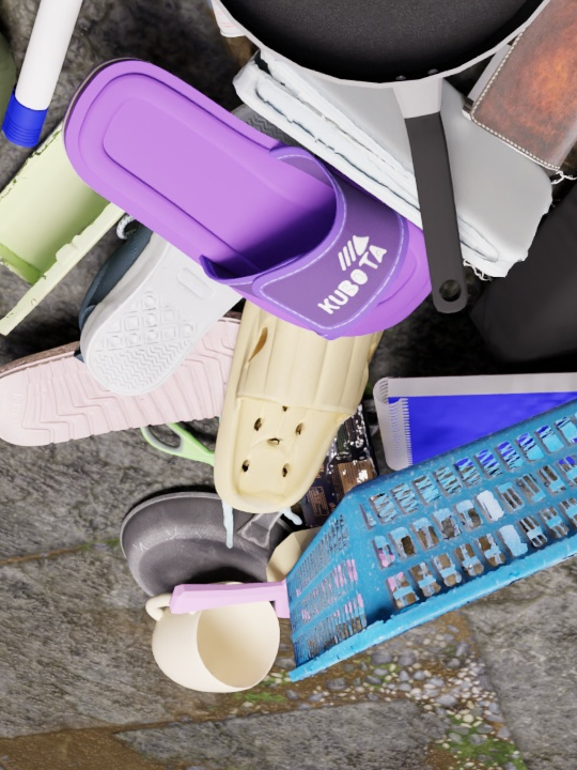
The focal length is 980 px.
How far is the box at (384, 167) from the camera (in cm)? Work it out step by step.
Edge pixels: (259, 55), (528, 248)
True size across the line of sight ≈ 20.8 cm
Size in pixels = √((528 - 259)² + (248 - 55)²) = 331 px
Depth = focal length · true size / size in pixels = 980 · 20.8 / 331 = 61.6 cm
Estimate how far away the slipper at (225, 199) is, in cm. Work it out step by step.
Edge pixels: (72, 101), (416, 308)
True size across the line of sight ≈ 24.6 cm
Size in pixels = √((416 - 72)² + (308 - 101)²) = 401 px
Depth = focal length · true size / size in pixels = 980 · 24.6 / 401 = 60.1 cm
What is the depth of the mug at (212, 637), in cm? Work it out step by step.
Edge pixels: (151, 643), (279, 643)
True size across the line of sight ≈ 11.9 cm
Size in pixels = 279 - 151 = 128 px
Depth = focal length · true size / size in pixels = 980 · 11.9 / 128 = 91.1 cm
